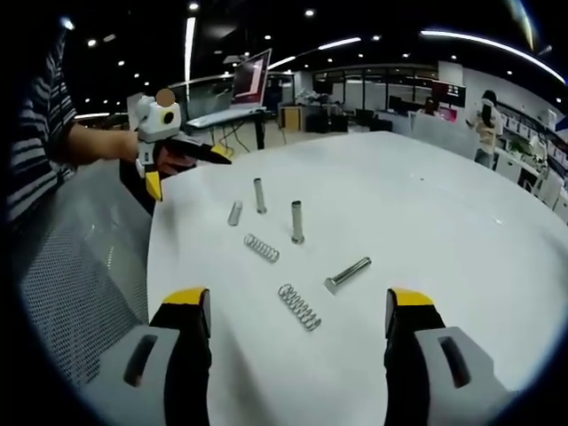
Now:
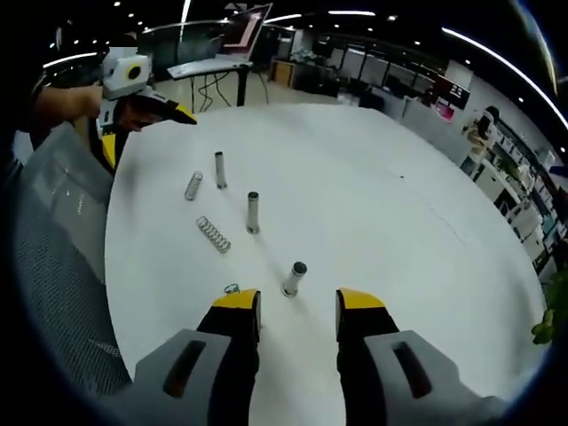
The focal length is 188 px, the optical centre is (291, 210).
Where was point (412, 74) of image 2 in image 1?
[410, 89]
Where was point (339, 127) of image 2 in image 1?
[356, 152]
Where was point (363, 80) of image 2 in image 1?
[368, 108]
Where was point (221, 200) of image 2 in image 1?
[263, 222]
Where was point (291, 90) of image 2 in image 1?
[303, 133]
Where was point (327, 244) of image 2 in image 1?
[368, 243]
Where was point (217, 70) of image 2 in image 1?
[236, 118]
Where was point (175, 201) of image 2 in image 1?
[218, 229]
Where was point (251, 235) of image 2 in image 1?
[297, 245]
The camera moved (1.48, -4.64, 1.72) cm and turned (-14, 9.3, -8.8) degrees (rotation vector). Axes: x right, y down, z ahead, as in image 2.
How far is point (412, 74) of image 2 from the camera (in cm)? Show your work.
In image 1: (410, 89)
Lens distortion: too large to triangulate
Estimated depth: about 288.5 cm
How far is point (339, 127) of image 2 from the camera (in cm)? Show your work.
In image 1: (356, 152)
Lens distortion: too large to triangulate
Estimated depth: about 55.2 cm
